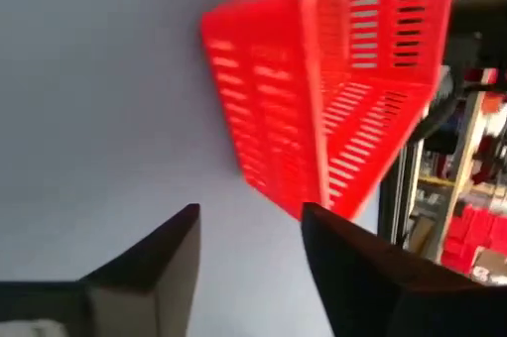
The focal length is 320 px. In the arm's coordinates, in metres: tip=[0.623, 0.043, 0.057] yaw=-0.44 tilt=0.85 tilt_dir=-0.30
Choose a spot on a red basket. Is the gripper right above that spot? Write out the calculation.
Red basket: pixel (351, 33)
Spot straight below the gripper: (160, 181)
Offset right in the picture ≈ 0.161 m
Offset up in the picture ≈ 0.074 m
Picture right, in the arm's axes = (cos(yaw), sin(yaw)) = (cos(-0.44), sin(-0.44)) = (0.905, -0.426)
Picture up, in the arm's axes = (-sin(yaw), cos(yaw)) = (0.426, 0.905)
Move = offset right * picture right + offset up * picture up = 0.161 * (0.905, -0.426) + 0.074 * (0.426, 0.905) = (0.177, -0.002) m
Target = tip + move = (0.623, 0.043) + (0.177, -0.002) = (0.800, 0.041) m
Length of the move = sqrt(0.177^2 + (-0.002)^2) = 0.177 m
Lined up (within 0.02 m)? 0.177 >= 0.02, so no
